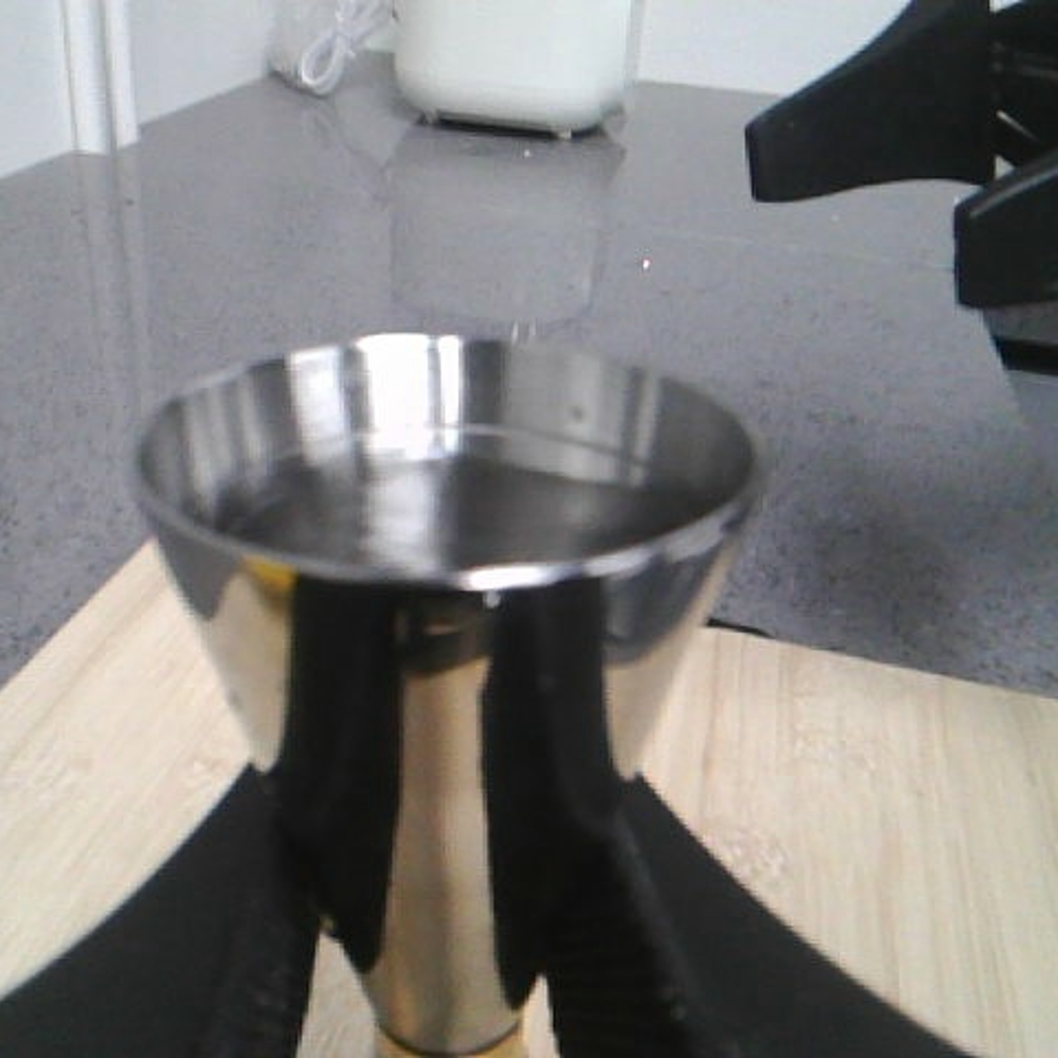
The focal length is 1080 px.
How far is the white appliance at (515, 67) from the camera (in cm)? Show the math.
True span: about 20.7 cm
Opposite edges: (397, 67), (633, 67)
Span in the image = 633 - 397 = 236 px
Depth = focal length * true span / span in the image = 1080 * 20.7 / 236 = 94.7 cm
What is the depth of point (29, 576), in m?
0.35
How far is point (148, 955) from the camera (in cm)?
6.7
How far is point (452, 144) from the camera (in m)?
0.93
